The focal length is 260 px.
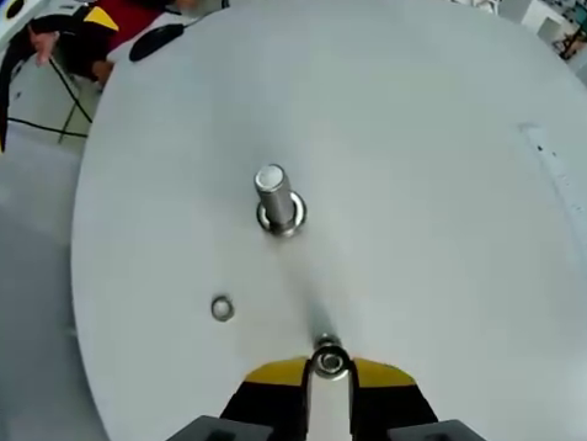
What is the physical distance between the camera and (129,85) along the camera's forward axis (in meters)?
0.31

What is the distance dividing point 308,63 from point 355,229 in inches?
8.55

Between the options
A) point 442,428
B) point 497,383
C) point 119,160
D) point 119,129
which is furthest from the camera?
point 119,129

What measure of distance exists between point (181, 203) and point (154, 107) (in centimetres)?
16.2

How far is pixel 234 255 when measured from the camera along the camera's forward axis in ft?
0.64

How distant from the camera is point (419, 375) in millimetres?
151

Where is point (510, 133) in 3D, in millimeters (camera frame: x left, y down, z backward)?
(-259, -117, -226)

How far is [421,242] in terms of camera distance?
0.616ft

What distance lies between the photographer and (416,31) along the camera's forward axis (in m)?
0.31

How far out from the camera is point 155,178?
233mm

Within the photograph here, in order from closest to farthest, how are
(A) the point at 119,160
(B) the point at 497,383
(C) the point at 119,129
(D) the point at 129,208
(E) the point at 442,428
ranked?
(E) the point at 442,428 → (B) the point at 497,383 → (D) the point at 129,208 → (A) the point at 119,160 → (C) the point at 119,129

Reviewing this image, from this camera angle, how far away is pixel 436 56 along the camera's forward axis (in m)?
0.28

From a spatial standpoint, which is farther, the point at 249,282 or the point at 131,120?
the point at 131,120

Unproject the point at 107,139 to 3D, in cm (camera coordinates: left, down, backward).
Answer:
(24.6, -11.2, -27.0)

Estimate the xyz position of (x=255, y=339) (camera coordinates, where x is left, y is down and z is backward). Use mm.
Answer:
(29, 84, -172)

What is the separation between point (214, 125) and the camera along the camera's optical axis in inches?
9.80

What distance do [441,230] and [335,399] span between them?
15.6cm

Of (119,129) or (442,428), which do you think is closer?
(442,428)

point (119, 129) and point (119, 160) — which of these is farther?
point (119, 129)

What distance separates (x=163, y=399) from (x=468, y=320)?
0.26 metres

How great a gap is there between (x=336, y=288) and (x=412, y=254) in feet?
0.21

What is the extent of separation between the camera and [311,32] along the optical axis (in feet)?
1.02
